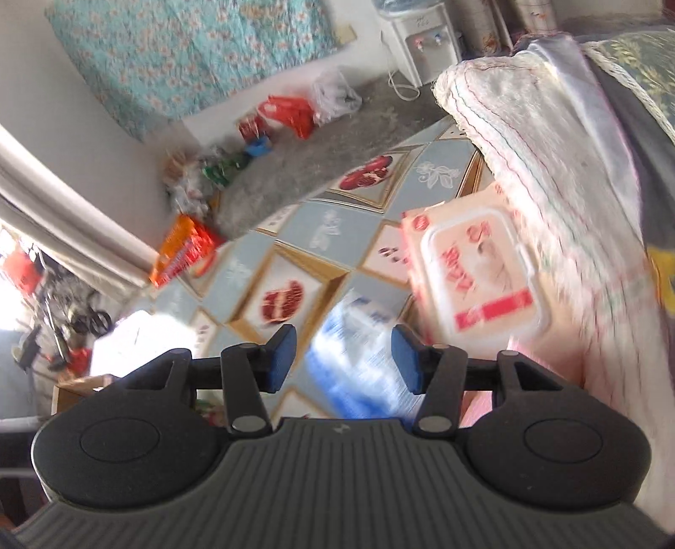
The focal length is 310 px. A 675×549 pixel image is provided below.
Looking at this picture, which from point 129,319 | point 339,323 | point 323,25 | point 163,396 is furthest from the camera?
point 323,25

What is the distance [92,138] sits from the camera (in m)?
1.24

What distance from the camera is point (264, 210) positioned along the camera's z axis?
1212mm

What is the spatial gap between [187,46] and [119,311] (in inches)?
60.51

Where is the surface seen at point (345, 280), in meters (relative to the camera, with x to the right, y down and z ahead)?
(0.003, 0.017, 0.304)

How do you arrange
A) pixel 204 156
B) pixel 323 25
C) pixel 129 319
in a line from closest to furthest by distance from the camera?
pixel 129 319 < pixel 323 25 < pixel 204 156

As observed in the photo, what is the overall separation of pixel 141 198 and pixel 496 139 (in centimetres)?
186.2

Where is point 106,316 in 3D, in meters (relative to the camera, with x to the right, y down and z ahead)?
(-1.547, 0.350, 1.612)

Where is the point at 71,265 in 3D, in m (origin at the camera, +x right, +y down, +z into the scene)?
(-1.581, 0.015, 1.328)

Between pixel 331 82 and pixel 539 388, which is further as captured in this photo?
pixel 331 82

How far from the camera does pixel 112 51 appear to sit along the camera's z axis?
1.04m

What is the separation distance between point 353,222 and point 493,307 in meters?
0.19

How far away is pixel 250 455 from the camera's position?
0.156 ft

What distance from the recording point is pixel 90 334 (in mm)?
1615

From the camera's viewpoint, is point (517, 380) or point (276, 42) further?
point (276, 42)

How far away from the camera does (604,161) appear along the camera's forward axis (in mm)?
157

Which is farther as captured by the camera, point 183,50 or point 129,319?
point 183,50

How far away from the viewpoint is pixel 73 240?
1236mm

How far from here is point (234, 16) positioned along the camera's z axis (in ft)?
3.54

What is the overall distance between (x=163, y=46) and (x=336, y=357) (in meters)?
1.75

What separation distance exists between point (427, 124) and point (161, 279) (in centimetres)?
132.8

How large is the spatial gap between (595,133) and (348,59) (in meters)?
1.39

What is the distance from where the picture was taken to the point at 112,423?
47mm
